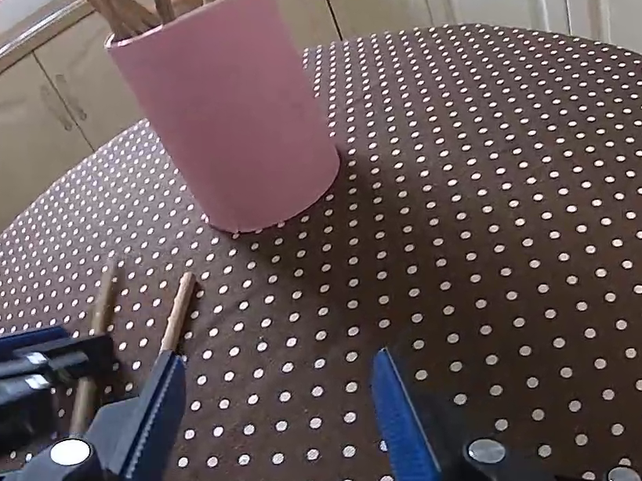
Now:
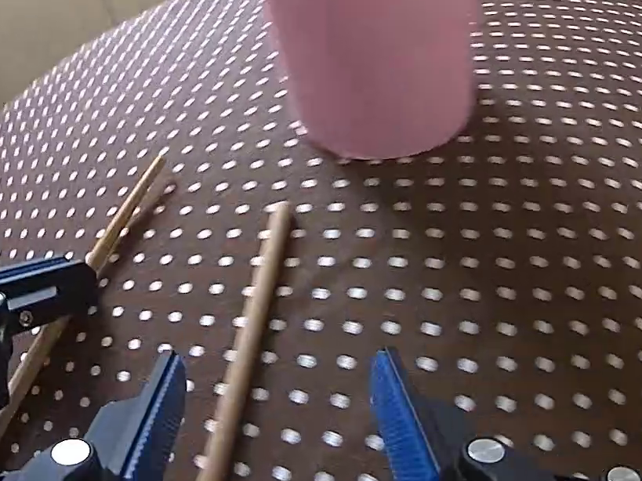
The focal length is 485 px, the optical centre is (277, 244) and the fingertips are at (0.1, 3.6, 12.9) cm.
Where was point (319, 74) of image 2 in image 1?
[203, 172]
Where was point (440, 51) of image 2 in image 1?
[292, 131]
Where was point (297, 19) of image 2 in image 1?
[171, 136]
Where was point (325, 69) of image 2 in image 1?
[207, 168]
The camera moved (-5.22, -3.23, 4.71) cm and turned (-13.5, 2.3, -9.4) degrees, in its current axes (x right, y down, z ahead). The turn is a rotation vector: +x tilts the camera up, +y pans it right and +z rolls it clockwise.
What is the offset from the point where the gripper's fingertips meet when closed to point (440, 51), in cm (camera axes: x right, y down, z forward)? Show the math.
Match in image 1: (292, 131)
Lens distortion: too large to triangulate
Depth by eye ≈ 14.9 cm
Right of the camera ≈ 5.6 cm
Down from the camera ≈ -6.6 cm
Offset = (right, down, depth) - fingertips = (5.6, -6.6, 14.9) - (0.1, 3.6, 12.9) = (5.5, -10.2, 2.0) cm
Between the fingers? no
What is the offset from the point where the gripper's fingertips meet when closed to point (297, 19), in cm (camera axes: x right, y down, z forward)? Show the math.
Match in image 1: (171, 136)
Lens distortion: large, but it has little effect on this depth
Without the rotation = (171, 136) rotated by (13.5, -2.3, 9.4) degrees = (171, -14)
Parallax in x = 171 - 297 = -126 px
Pixels from centre = 171 - 277 = -106 px
Depth = (focal length · move right - pixels from centre · move ahead) / parallax = (485 · (-5.22) - (-106) · 4.71) / (-126) = (-2531.7 - (-499.26)) / (-126) = -2032.44 / (-126) = 16.1 cm
Right of the camera ≈ 0.7 cm
Down from the camera ≈ -8.1 cm
Offset = (right, down, depth) - fingertips = (0.7, -8.1, 16.1) - (0.1, 3.6, 12.9) = (0.6, -11.7, 3.2) cm
Between the fingers? no
